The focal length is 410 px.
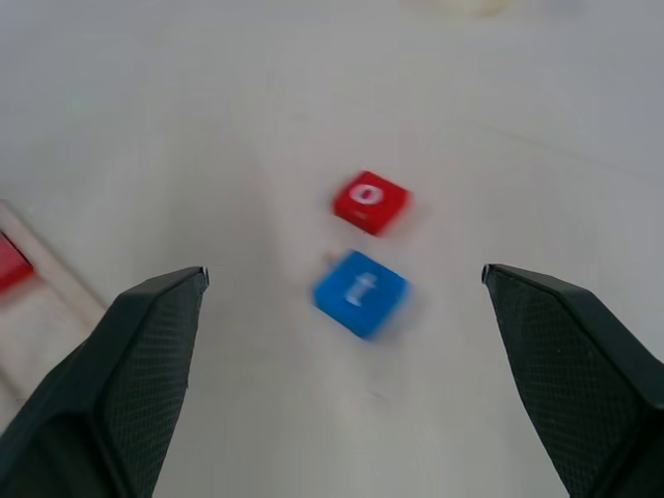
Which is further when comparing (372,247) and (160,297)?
(372,247)

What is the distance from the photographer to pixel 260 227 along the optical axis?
0.218 meters

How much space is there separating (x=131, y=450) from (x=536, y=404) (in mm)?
74

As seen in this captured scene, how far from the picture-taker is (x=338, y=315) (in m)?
0.179

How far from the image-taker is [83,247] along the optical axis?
0.701 ft

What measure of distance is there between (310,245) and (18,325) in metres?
0.142

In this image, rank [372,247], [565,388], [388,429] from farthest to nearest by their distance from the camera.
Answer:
[372,247], [388,429], [565,388]

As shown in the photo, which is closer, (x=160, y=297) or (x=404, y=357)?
(x=160, y=297)

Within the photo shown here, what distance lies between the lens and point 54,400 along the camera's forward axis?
5.7 centimetres

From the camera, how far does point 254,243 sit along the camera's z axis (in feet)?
0.692

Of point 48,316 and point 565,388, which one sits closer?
point 565,388

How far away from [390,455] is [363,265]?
0.083 m

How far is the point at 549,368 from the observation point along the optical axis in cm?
7.5

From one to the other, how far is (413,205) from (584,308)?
15.0cm

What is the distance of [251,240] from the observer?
21.2 centimetres

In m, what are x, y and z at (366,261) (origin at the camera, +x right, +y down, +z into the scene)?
(0.019, 0.006, 0.194)

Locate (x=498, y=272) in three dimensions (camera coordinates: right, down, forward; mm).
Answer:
(42, 6, 100)

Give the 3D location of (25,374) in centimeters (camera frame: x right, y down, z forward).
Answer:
(-12.9, 5.4, 17.3)

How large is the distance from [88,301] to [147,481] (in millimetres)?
148

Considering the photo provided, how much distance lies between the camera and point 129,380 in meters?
0.062

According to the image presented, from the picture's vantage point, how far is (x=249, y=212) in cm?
22.6

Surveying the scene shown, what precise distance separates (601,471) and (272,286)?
0.147m

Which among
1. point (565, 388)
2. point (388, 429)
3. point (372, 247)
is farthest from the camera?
point (372, 247)
